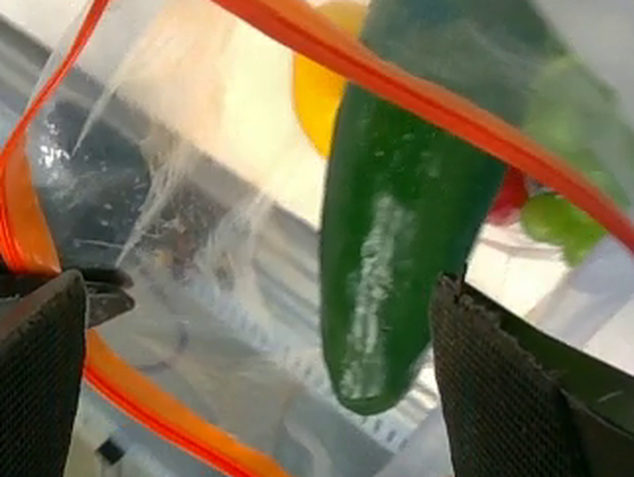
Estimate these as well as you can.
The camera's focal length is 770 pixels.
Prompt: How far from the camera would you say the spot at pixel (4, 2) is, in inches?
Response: 23.9

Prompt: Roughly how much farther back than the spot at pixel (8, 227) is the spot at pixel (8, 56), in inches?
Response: 16.4

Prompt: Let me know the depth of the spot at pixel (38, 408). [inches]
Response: 4.3

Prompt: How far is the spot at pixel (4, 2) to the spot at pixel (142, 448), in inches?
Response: 20.7

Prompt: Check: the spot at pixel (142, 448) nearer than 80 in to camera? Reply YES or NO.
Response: YES

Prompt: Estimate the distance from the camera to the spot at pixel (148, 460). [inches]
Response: 35.3

